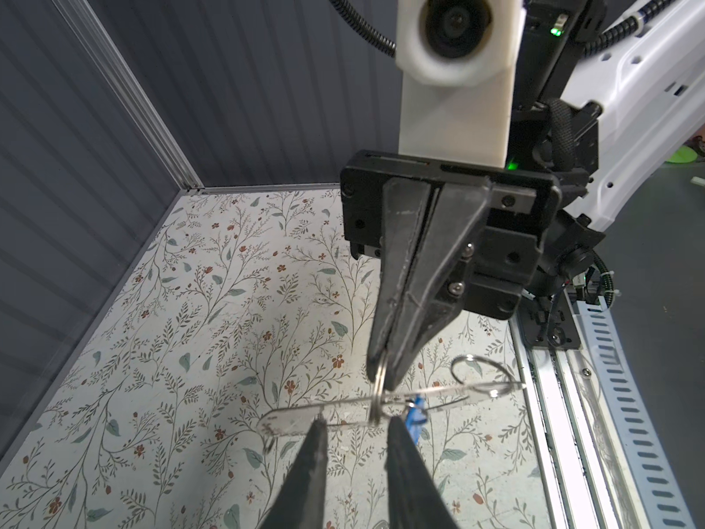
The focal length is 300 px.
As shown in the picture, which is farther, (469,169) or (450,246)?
(469,169)

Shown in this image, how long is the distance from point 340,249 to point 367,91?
292 mm

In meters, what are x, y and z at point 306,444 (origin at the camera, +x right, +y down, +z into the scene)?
(-0.012, 0.045, 0.080)

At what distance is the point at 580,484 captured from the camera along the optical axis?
0.322m

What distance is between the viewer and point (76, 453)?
418 millimetres

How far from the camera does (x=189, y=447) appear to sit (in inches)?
15.81

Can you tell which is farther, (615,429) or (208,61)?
(208,61)

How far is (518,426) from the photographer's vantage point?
361 millimetres

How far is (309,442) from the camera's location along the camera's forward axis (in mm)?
81

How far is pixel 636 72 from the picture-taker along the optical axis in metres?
0.207

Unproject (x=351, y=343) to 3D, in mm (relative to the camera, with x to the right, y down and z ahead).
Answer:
(-1, 112, 453)

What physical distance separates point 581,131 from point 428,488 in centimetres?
24.1

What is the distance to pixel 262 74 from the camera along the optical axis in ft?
1.898

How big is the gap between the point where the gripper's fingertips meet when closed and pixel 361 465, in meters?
0.321

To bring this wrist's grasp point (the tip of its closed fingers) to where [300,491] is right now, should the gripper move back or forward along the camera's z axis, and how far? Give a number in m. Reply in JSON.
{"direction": "back", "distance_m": 0.028}

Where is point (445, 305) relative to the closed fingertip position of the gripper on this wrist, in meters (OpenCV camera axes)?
(0.045, -0.032, 0.050)

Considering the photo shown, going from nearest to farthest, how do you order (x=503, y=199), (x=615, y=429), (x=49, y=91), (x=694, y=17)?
1. (x=503, y=199)
2. (x=694, y=17)
3. (x=615, y=429)
4. (x=49, y=91)

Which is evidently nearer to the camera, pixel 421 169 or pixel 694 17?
pixel 421 169

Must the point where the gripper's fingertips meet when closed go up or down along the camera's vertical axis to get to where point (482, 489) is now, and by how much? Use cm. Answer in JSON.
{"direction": "down", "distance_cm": 18.4}

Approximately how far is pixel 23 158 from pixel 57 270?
17.4 centimetres

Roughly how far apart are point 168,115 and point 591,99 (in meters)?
0.778

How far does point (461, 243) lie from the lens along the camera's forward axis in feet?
0.380

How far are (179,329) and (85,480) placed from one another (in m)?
0.210

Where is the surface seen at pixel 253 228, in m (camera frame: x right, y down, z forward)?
(-0.210, -0.073, 0.636)

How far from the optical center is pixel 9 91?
45.3 centimetres

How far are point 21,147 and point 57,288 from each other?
21.6 centimetres

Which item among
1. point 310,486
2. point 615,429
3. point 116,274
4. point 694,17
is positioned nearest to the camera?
point 310,486
